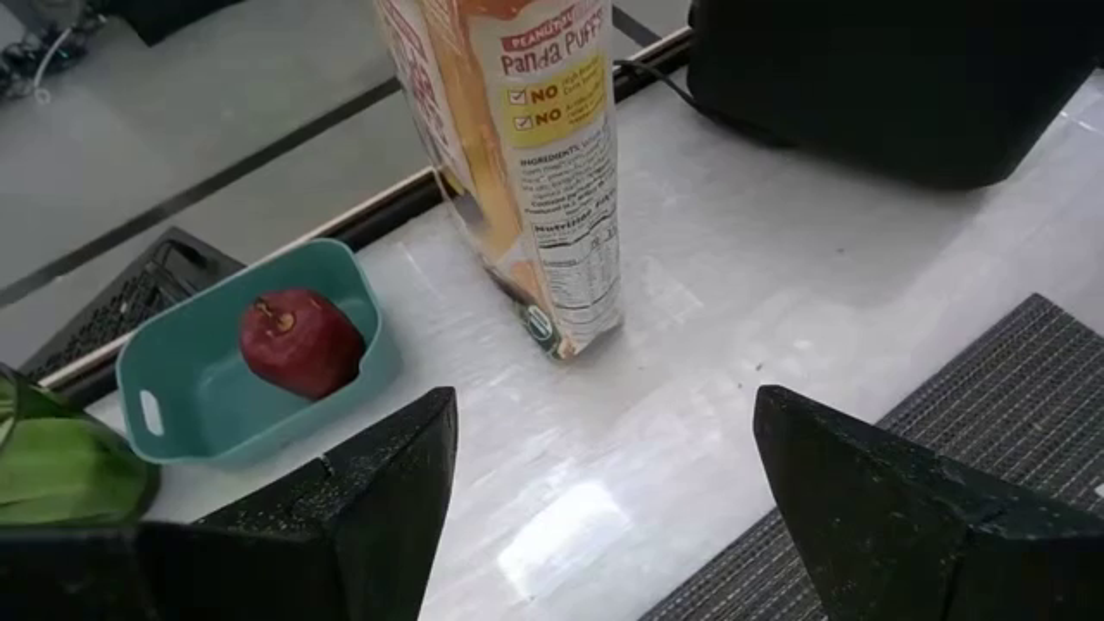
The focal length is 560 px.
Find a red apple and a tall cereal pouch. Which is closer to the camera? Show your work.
Red apple: pixel (301, 342), depth ≈ 31.2 cm
Tall cereal pouch: pixel (501, 59), depth ≈ 16.7 cm
Comparison: 16.7 < 31.2
Answer: tall cereal pouch
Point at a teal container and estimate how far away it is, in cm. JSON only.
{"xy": [209, 414], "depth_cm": 37.7}
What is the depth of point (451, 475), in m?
0.099
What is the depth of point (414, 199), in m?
0.445
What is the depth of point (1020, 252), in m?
0.383
